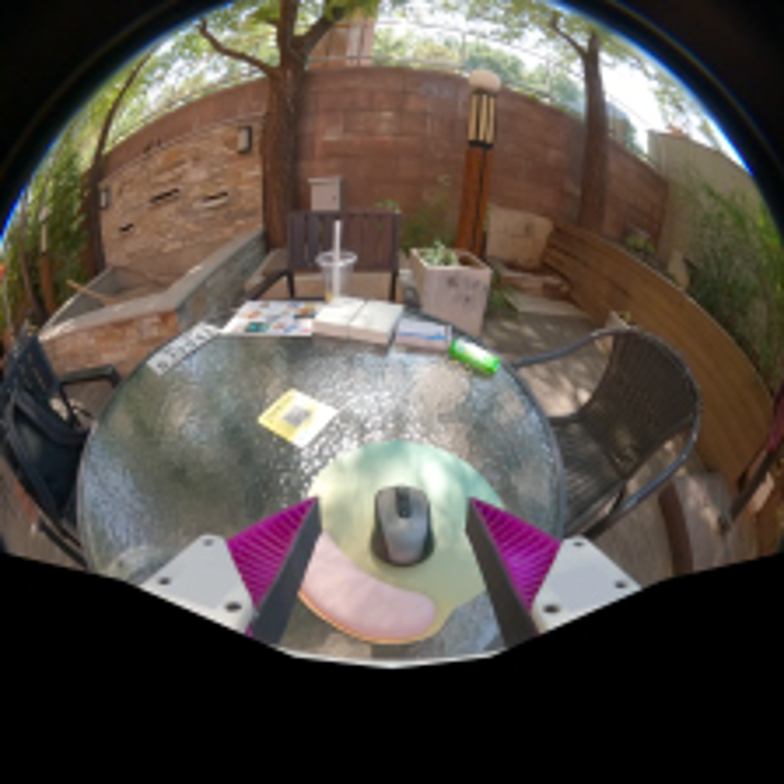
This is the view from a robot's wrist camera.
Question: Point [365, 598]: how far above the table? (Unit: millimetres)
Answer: ~22mm

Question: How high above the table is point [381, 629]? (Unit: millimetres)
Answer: ~18mm

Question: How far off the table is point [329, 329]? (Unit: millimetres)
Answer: ~18mm

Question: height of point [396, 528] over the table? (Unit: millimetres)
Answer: ~40mm

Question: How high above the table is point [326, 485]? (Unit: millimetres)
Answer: ~0mm

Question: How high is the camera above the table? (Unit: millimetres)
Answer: ~305mm

